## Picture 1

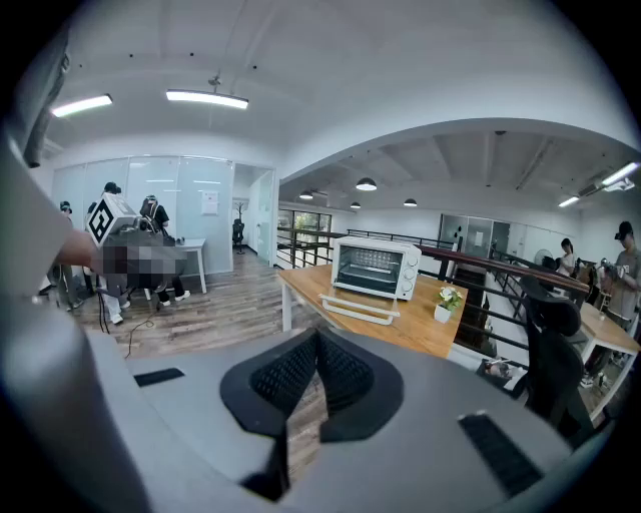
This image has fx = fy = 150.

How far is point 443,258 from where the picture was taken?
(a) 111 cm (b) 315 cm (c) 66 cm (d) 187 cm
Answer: (a)
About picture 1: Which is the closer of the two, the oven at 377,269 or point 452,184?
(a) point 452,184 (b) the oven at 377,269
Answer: (b)
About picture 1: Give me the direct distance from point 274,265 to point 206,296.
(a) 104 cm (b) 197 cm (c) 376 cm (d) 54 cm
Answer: (b)
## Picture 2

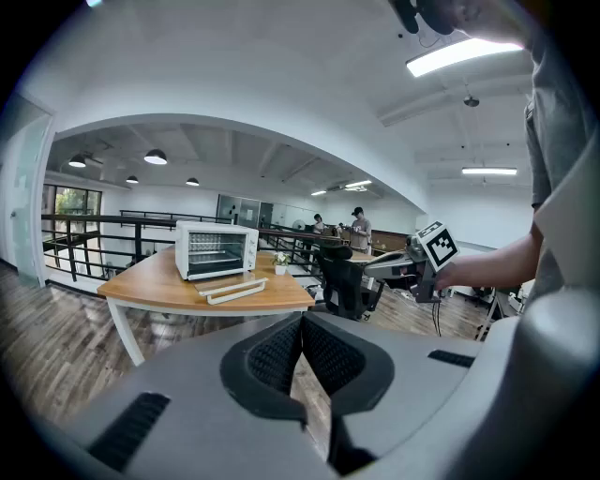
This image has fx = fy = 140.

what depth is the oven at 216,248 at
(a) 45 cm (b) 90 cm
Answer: (b)
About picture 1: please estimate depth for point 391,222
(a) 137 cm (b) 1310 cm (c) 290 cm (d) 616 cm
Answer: (d)
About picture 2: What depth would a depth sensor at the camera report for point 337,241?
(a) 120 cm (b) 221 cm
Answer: (b)
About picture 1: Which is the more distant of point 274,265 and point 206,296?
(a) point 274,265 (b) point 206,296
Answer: (a)
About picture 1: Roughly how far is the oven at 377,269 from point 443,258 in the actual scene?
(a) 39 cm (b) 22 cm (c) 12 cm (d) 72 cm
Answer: (d)
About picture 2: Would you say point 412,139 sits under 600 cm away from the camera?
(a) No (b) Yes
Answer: (b)
